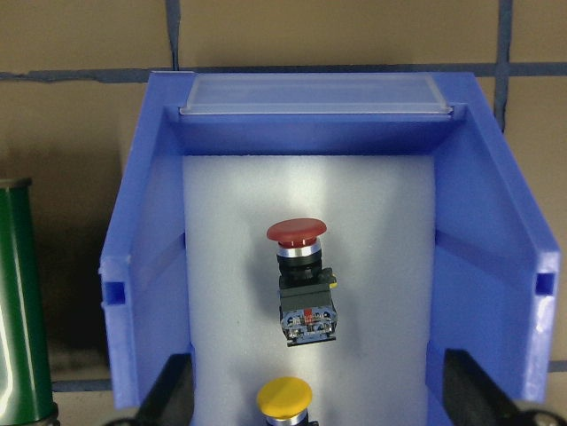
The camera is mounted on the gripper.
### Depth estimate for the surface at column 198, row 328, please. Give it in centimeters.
Somewhere near 29.1 centimeters.

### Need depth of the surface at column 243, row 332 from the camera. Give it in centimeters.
Its depth is about 29.3 centimeters.

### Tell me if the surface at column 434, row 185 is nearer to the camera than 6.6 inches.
no

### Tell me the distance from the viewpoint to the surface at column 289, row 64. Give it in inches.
About 11.8 inches.

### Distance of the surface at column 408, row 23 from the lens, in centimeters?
That's 29.9 centimeters.

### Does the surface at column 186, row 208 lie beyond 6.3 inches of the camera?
yes

